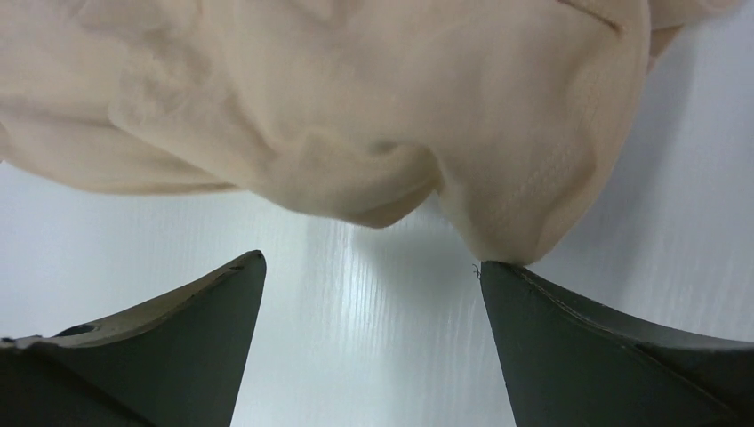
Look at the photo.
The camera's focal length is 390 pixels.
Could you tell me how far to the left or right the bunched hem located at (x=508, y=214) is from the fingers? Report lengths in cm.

Right: 5.0 cm

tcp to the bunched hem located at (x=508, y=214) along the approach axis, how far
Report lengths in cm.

Around 0.7 cm

